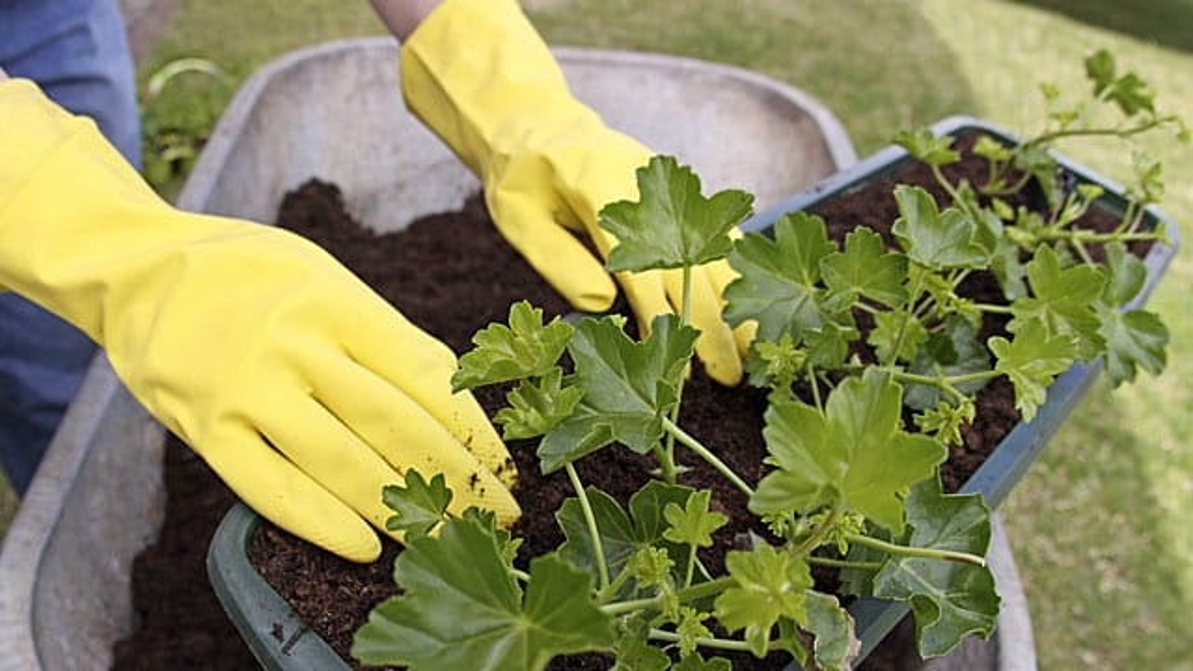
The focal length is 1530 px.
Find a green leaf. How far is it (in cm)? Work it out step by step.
Pixel: (845, 453)
Edge pixels: (763, 478), (934, 440)
Span in pixels = √((934 − 763)² + (478 − 440)²) = 175 px
Actual span ≈ 7.0 cm
Distance from the camera = focal length × actual span ÷ span in pixels = 1530 × 7.0 ÷ 175 = 61.2 cm
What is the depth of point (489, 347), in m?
0.694
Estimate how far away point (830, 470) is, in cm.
60.8
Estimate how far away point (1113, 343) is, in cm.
87.8
